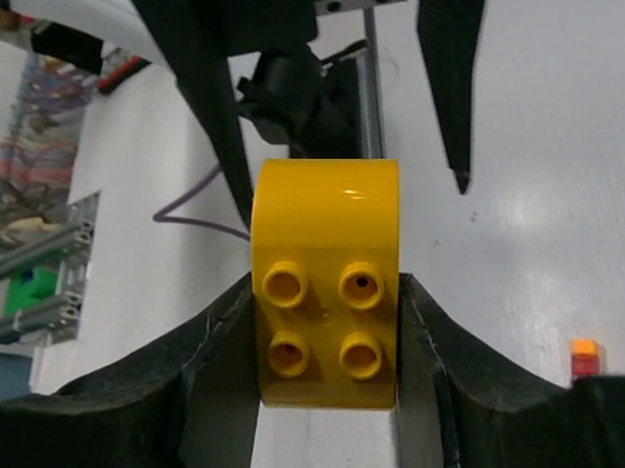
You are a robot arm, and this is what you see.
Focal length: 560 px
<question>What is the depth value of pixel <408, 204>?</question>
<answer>0.538 metres from the camera.</answer>
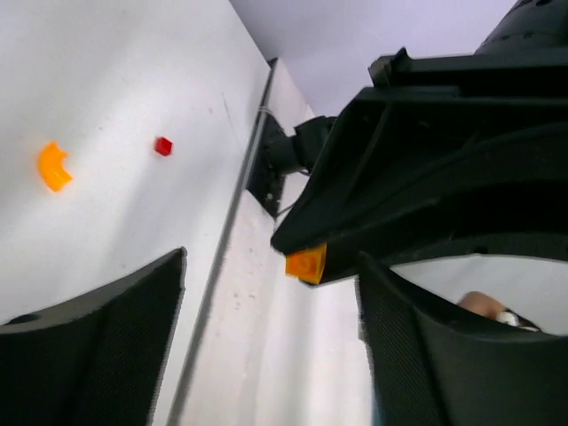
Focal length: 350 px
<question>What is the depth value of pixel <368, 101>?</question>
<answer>0.152 metres from the camera.</answer>
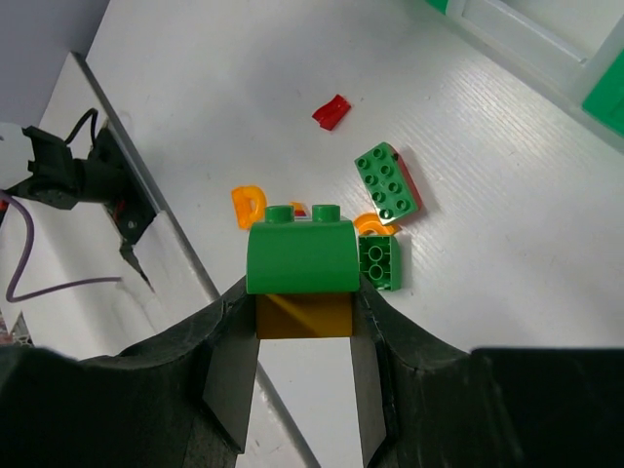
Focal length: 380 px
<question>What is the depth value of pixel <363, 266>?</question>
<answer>0.336 metres from the camera.</answer>
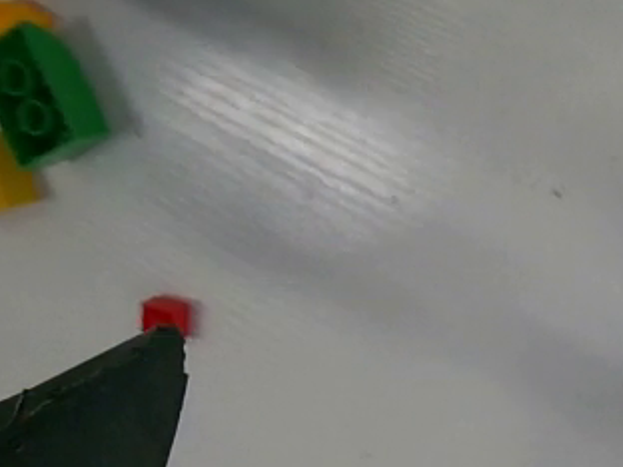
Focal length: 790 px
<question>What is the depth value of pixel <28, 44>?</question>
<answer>0.304 metres from the camera.</answer>
